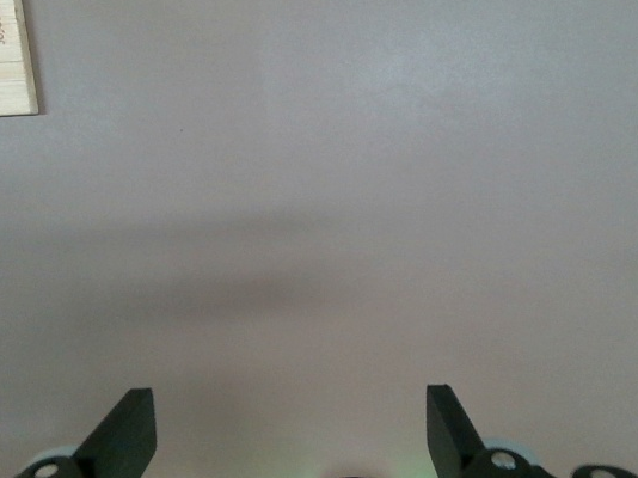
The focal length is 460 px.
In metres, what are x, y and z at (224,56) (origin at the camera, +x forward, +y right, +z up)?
(0.563, -0.118, 0.225)

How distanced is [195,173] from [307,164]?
14.7 cm

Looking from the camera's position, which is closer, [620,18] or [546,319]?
[620,18]

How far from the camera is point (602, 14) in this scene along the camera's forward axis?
1.739 feet

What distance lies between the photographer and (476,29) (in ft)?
1.775

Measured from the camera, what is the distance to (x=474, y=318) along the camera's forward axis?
0.626 m

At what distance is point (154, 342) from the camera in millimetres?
657

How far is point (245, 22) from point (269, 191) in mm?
210

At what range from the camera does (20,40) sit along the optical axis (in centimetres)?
55.6

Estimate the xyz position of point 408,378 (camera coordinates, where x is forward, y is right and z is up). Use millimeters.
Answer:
(651, 124, -194)

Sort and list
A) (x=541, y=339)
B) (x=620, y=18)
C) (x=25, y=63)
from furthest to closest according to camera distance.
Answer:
(x=541, y=339) → (x=25, y=63) → (x=620, y=18)

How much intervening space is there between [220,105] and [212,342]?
322mm

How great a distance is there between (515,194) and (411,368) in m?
0.274

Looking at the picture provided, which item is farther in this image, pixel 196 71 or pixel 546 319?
pixel 546 319

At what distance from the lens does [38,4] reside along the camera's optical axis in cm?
55.8

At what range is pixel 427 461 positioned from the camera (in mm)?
678

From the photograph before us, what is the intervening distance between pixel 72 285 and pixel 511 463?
664 millimetres

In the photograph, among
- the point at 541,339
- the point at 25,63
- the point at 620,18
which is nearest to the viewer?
the point at 620,18

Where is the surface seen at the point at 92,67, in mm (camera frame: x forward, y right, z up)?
(574, -286, 216)

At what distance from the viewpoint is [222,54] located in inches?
22.16

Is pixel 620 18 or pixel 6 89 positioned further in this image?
pixel 6 89

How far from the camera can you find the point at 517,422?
2.160ft

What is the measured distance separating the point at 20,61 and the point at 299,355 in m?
0.519
